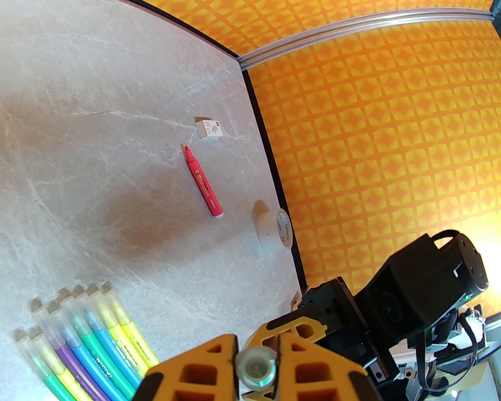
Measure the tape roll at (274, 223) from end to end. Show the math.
Actual size ≈ 8.0 cm
Endpoints: (271, 211), (277, 250)
Size in pixels = sqrt((277 - 271)^2 + (250 - 211)^2) = 39 px
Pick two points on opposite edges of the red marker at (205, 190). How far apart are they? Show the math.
Actual size ≈ 12.1 cm
Endpoints: (184, 146), (219, 217)
Size in pixels = sqrt((219 - 184)^2 + (217 - 146)^2) = 79 px
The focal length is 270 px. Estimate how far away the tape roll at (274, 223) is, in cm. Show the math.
Depth = focal length * actual size / size in pixels = 270 * 8.0 / 39 = 55.4 cm
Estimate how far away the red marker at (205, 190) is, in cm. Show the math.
Depth = focal length * actual size / size in pixels = 270 * 12.1 / 79 = 41.4 cm
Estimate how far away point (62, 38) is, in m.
0.189
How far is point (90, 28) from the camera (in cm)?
22.8
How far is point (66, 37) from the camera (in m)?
0.195
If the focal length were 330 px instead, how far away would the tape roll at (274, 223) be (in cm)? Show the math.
Depth = focal length * actual size / size in pixels = 330 * 8.0 / 39 = 67.7 cm
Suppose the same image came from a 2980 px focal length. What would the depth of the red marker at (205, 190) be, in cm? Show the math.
Depth = focal length * actual size / size in pixels = 2980 * 12.1 / 79 = 456.4 cm
